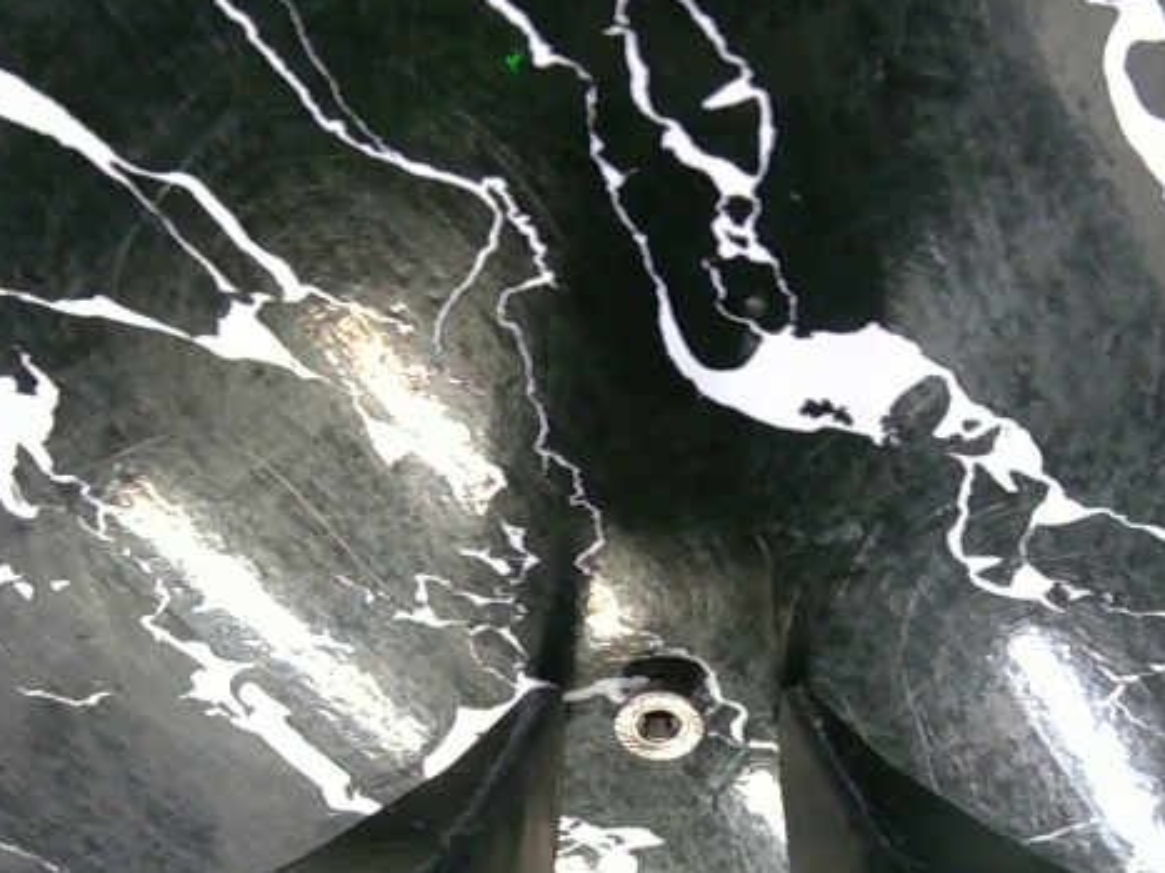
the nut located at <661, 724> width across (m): 0.013
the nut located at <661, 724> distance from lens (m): 0.151
